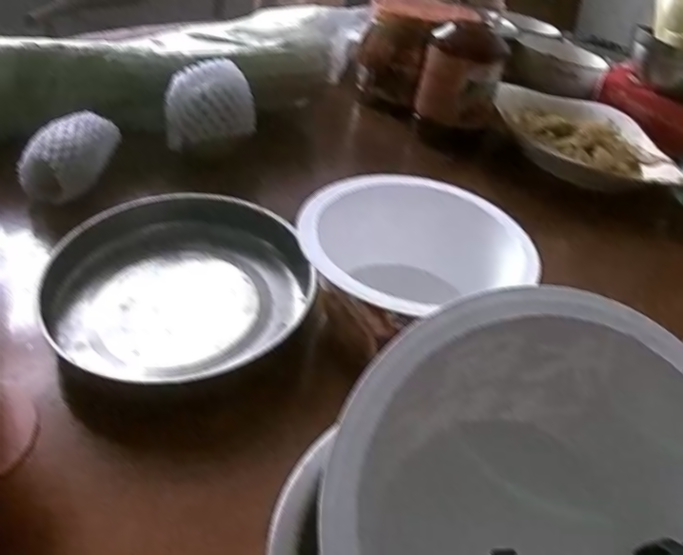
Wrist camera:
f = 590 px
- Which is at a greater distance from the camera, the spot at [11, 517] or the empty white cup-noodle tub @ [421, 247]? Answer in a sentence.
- The farther one is the empty white cup-noodle tub @ [421, 247].
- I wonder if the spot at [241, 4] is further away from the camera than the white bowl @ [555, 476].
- yes
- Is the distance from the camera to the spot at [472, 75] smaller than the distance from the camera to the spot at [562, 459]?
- no
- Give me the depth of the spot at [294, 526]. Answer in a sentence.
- The camera is 15.4 centimeters from the spot at [294, 526].
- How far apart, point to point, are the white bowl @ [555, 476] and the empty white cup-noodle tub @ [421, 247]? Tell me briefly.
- Estimated: 17.6 centimeters.
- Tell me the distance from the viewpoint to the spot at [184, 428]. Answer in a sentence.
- The camera is 22.9 centimeters from the spot at [184, 428].
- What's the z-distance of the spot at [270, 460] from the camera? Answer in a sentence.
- Its depth is about 22.2 centimeters.
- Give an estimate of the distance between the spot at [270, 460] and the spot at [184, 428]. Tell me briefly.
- Looks like 3.9 centimeters.
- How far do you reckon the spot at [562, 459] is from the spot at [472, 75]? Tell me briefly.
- About 34.5 centimeters, straight-line.
